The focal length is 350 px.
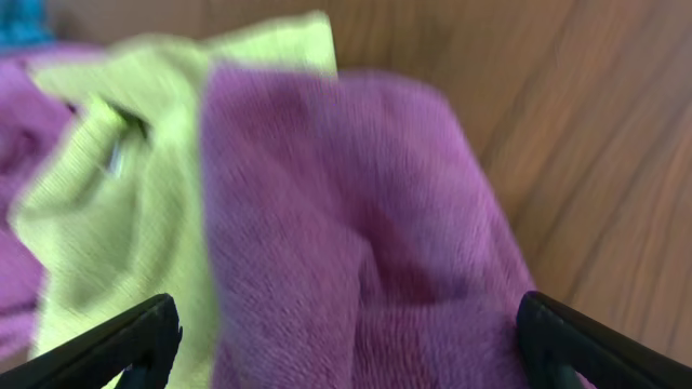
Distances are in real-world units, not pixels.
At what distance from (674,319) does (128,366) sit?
156 mm

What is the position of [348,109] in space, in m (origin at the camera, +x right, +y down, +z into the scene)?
(0.002, -0.027, 0.112)

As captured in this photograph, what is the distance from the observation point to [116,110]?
18.2 cm

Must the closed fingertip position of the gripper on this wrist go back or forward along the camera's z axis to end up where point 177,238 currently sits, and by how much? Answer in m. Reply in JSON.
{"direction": "forward", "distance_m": 0.047}

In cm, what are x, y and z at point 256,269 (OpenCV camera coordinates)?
(-2.2, 2.0, 9.2)

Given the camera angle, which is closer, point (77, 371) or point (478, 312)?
point (77, 371)

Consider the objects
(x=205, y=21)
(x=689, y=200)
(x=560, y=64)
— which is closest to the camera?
(x=689, y=200)

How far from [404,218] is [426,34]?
0.370 feet

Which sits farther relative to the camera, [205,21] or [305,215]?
[205,21]

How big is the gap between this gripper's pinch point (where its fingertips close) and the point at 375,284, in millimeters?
15

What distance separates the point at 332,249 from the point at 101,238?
0.12 metres

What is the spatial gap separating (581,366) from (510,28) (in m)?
0.14

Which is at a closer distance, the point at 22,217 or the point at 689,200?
the point at 689,200

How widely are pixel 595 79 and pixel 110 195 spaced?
21.9cm

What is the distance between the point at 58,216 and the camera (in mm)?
157

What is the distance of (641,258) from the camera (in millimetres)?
117

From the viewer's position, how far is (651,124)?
0.415ft

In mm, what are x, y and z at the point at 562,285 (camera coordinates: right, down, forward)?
(78, 33, 123)

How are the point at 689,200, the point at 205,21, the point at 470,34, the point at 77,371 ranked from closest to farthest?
the point at 77,371 < the point at 689,200 < the point at 470,34 < the point at 205,21

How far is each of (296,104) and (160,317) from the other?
0.07 meters

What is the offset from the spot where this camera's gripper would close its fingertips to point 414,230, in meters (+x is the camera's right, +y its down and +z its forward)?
(0.022, -0.023, 0.011)

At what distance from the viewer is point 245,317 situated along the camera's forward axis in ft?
0.29

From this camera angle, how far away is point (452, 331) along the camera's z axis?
0.309 ft

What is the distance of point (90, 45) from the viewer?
0.990ft

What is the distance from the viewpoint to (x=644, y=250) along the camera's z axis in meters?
0.12

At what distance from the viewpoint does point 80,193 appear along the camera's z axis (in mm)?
174

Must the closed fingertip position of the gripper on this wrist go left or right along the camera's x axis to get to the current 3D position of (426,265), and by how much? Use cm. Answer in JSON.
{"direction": "right", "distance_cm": 2.5}
